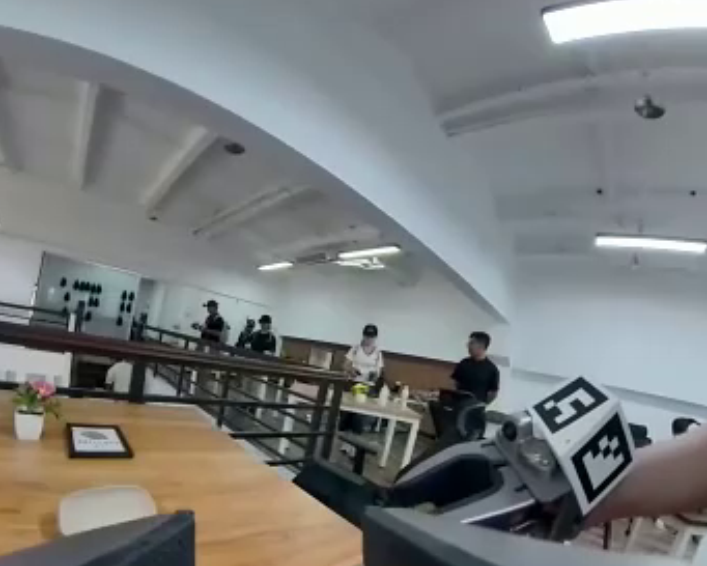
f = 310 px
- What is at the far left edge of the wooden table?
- Pink flowers in a white pot
- need distance the spot at pixel (15, 299) to the point at (108, 508)
Answer in metres. Roughly is fine.
- 6.1 m.
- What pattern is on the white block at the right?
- Black and white square marker codes
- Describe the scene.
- A wooden table with a small potted plant, a black-framed sign and a white rounded object stands beside a dark railing in a large white room. Beyond the railing, several people stand around, some near a white table. Part of a gripper device with black and white markers and someone's arm are visible at the lower right.
